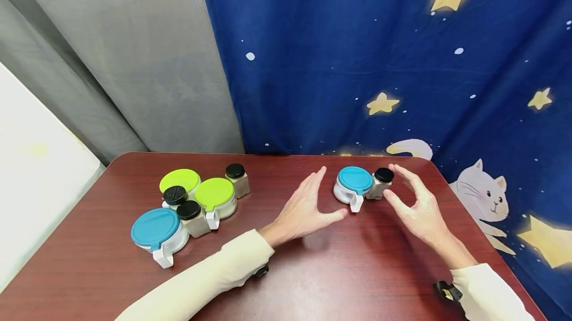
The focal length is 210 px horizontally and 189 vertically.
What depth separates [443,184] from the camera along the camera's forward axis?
622mm

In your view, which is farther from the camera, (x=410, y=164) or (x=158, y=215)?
(x=410, y=164)

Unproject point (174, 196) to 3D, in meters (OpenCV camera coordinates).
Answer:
(-0.231, 0.080, 0.418)

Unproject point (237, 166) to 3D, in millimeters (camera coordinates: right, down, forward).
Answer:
(-129, 16, 505)

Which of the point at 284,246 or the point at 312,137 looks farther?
the point at 312,137

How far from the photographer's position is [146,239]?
15.34 inches

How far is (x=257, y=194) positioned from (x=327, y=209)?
0.622 ft

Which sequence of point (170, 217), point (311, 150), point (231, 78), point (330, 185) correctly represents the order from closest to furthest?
1. point (170, 217)
2. point (231, 78)
3. point (330, 185)
4. point (311, 150)

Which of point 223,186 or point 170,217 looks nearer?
point 170,217

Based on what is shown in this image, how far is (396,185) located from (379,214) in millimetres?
92

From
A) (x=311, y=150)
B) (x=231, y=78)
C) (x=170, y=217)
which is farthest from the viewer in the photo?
(x=311, y=150)

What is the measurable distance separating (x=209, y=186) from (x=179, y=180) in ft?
0.233

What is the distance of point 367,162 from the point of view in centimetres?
67.4

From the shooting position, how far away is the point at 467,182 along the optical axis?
0.552 meters

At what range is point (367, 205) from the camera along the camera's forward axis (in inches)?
21.82

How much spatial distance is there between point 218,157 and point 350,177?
39.4 cm

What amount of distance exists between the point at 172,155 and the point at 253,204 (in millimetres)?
318

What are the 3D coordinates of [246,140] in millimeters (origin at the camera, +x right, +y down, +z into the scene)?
(-134, -63, 626)

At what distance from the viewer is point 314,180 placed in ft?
1.371

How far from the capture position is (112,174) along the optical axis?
60.5cm

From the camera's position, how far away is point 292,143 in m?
0.645

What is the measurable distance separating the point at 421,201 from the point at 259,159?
1.468ft

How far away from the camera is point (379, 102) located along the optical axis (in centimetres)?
53.4
